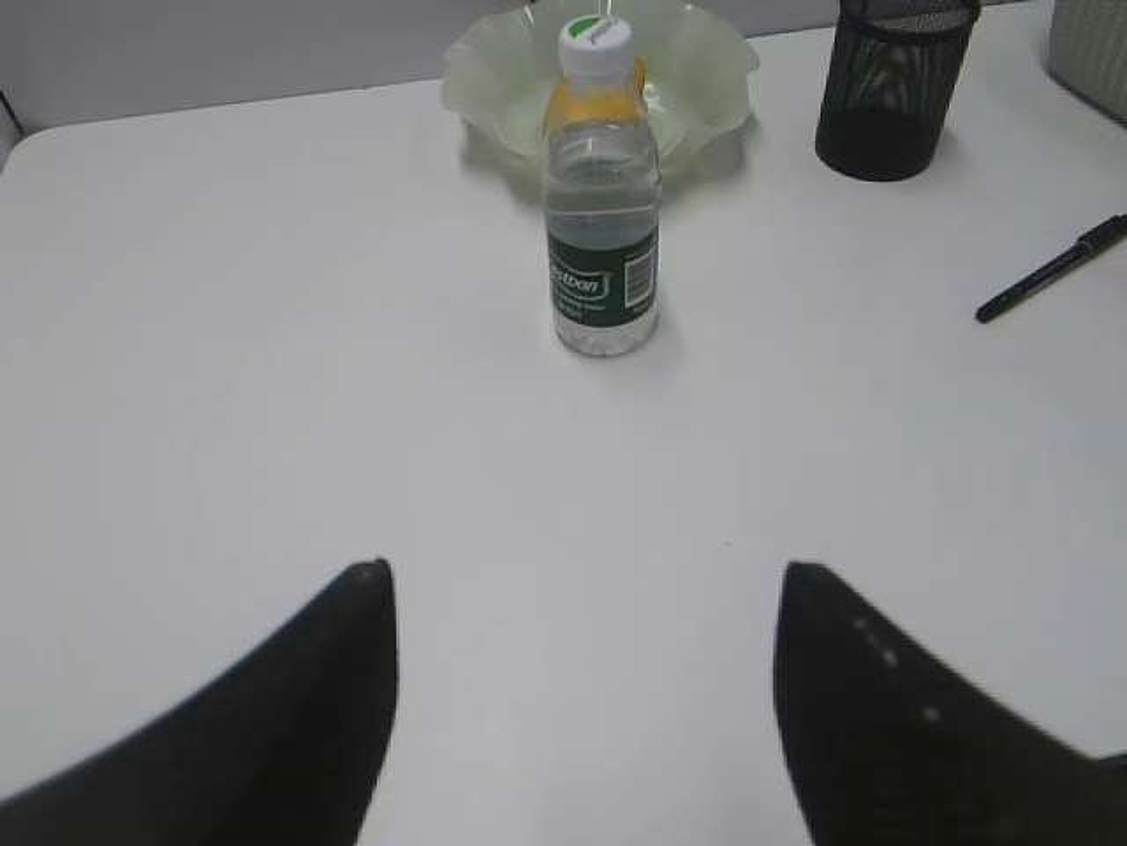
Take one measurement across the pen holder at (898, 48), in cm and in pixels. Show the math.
Physical size ≈ 7.4 cm
Edges: (827, 73), (949, 95)
Apparent size = √((949 − 827)² + (95 − 73)²) = 124 px
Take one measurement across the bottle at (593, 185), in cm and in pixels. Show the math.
Physical size ≈ 5.5 cm
Edges: (545, 185), (659, 185)
Apparent size = 659 − 545 = 114 px
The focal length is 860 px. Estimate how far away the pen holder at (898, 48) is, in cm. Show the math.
Distance = focal length × physical size / apparent size = 860 × 7.4 / 124 = 51.3 cm
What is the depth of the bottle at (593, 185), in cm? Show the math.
Distance = focal length × physical size / apparent size = 860 × 5.5 / 114 = 41.5 cm
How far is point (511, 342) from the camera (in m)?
0.49
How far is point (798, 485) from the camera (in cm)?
41.9
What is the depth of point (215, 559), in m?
0.41
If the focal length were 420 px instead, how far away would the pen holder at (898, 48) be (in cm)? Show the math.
Distance = focal length × physical size / apparent size = 420 × 7.4 / 124 = 25.1 cm
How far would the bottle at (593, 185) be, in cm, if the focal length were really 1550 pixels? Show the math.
Distance = focal length × physical size / apparent size = 1550 × 5.5 / 114 = 74.8 cm
